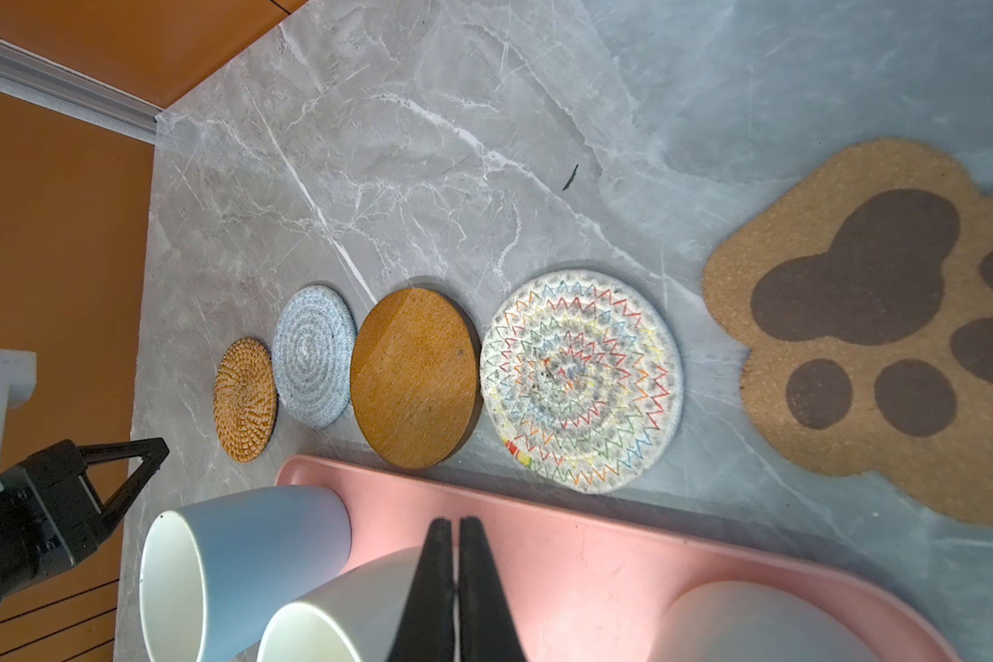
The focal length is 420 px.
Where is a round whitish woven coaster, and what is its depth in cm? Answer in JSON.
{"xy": [582, 366], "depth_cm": 21.2}
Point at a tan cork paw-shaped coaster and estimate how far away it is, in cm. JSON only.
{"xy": [890, 289], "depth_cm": 15.1}
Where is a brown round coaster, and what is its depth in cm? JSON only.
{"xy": [413, 366], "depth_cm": 27.0}
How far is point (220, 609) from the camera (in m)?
0.211
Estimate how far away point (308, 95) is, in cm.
38.5
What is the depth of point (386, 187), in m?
0.315
